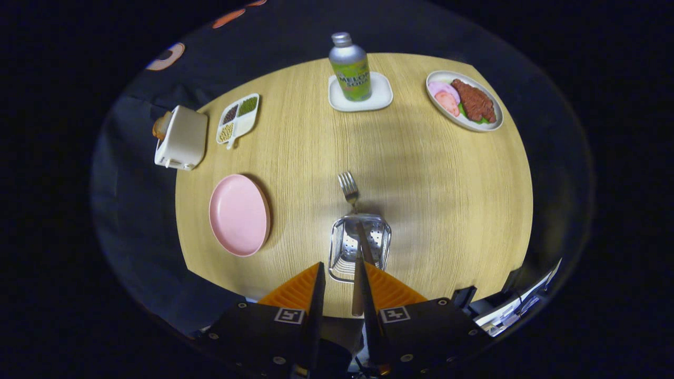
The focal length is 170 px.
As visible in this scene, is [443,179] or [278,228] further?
[278,228]

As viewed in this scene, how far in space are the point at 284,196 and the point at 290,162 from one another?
0.266ft

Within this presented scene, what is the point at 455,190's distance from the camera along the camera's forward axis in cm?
26.2

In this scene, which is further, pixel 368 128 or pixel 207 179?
pixel 207 179

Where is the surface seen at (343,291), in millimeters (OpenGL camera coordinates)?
(4, -224, -303)

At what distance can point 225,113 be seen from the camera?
39.5 centimetres

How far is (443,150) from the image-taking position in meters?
0.269

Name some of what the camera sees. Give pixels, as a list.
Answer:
- utensil handle (357, 290)

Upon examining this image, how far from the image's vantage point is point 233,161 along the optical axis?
382 millimetres

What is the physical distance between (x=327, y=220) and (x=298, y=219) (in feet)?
0.203

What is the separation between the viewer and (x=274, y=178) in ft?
1.147

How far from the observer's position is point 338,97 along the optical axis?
319 mm

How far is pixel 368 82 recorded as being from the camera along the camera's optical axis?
25.1cm

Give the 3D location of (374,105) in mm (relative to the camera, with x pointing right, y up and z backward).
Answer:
(66, 211, -300)

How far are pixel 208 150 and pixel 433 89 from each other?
0.646 metres

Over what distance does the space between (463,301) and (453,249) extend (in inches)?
6.17

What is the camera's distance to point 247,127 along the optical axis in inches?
14.43

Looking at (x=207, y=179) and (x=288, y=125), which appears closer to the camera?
(x=288, y=125)
